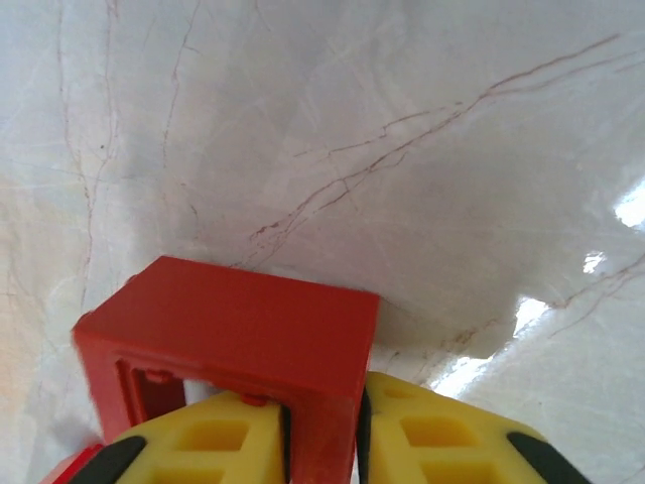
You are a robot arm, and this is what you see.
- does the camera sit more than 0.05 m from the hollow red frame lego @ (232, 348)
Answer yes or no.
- Yes.
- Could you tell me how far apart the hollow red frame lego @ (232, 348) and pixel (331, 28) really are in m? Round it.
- 0.06 m.
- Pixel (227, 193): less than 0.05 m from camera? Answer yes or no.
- No.
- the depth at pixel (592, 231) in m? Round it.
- 0.07 m.
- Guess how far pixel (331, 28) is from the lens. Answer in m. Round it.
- 0.07 m.
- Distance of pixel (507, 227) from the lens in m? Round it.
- 0.08 m.
